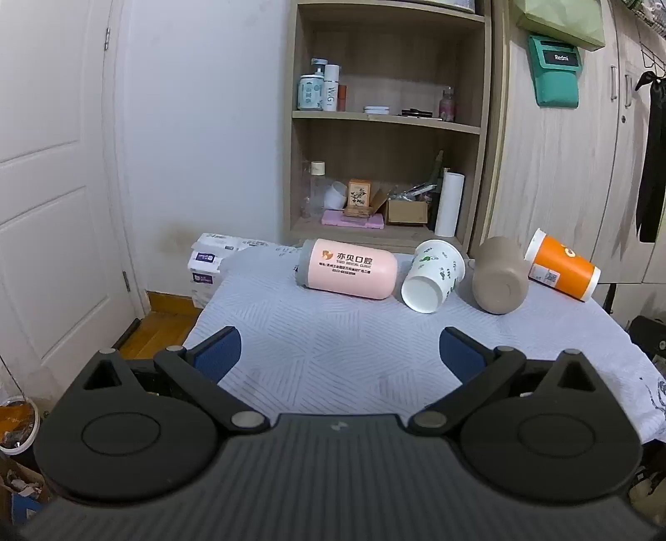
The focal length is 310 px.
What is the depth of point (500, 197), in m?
0.660
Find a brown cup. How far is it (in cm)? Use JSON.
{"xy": [500, 281], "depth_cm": 33.7}
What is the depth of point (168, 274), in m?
1.340
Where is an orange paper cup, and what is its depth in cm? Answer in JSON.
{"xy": [562, 269], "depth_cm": 39.6}
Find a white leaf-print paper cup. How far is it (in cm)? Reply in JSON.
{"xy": [433, 277], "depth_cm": 34.0}
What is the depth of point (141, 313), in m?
1.345
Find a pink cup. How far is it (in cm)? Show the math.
Location: (348, 269)
Endpoints: (299, 260), (396, 278)
Apparent size = √((396 − 299)² + (278 − 260)²) = 99 px
Real size ≈ 11.7 cm
Distance from the camera = focal length × real size / apparent size = 310 × 11.7 / 99 = 36.6 cm
